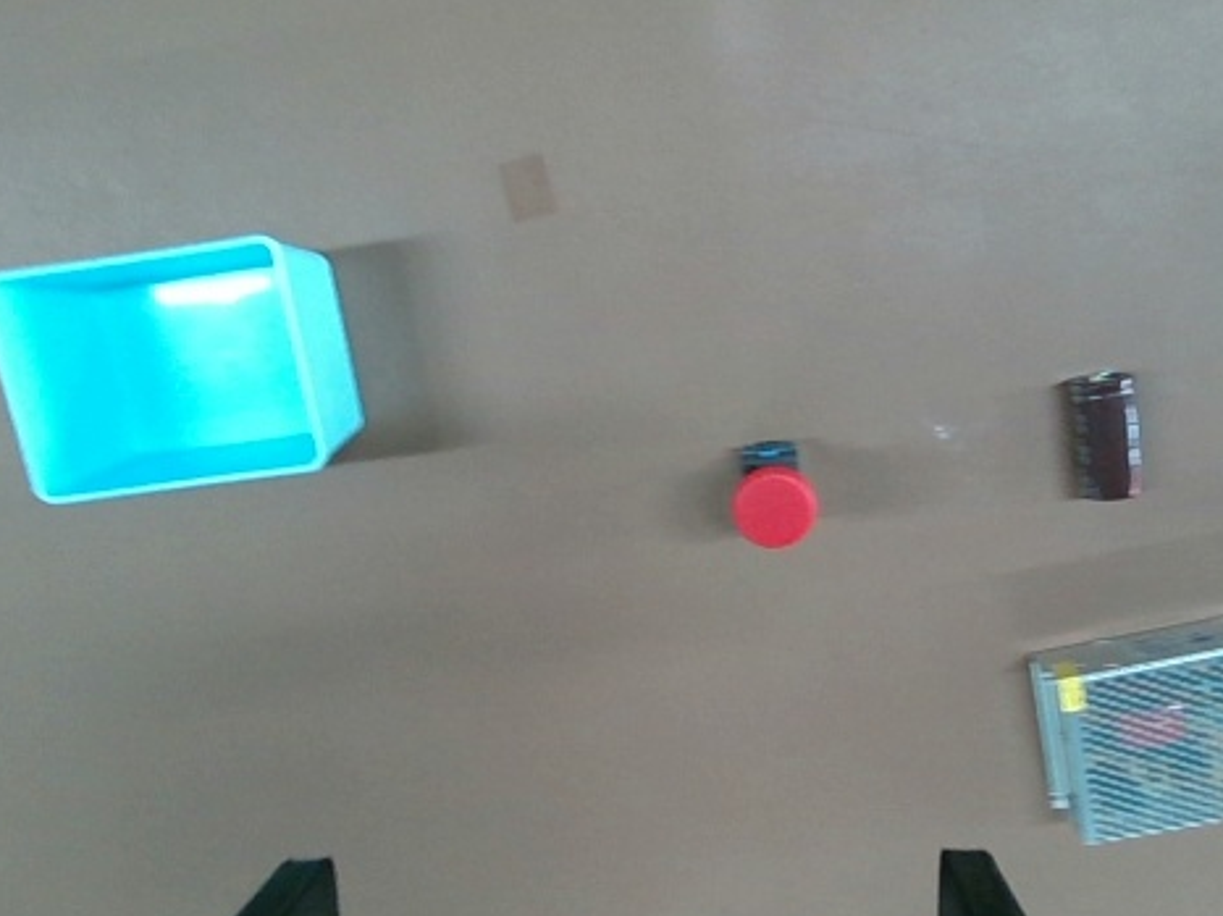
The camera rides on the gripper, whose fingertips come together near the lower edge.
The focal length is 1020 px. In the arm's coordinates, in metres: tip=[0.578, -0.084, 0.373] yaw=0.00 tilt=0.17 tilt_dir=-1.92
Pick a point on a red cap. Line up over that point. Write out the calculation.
Red cap: pixel (772, 497)
Going straight down, the gripper lands at: (731, 433)
Gap right in the picture ≈ 0.022 m
Gap up in the picture ≈ -0.016 m
Picture right, in the arm's axes = (cos(yaw), sin(yaw)) = (cos(0.00), sin(0.00)) = (1.000, 0.000)
Picture up, in the arm's axes = (-sin(yaw), cos(yaw)) = (0.000, 1.000)
Move = gap right · picture right + gap up · picture up = 0.022 · (1.000, 0.000) + (-0.016) · (0.000, 1.000) = (0.022, -0.016) m
New position = tip + move = (0.578, -0.084) + (0.022, -0.016) = (0.600, -0.100) m
Length of the move = √(0.022² + (-0.016)²) = 0.027 m
Lined up already (within 0.02 m)? 0.027 ≥ 0.02, so no
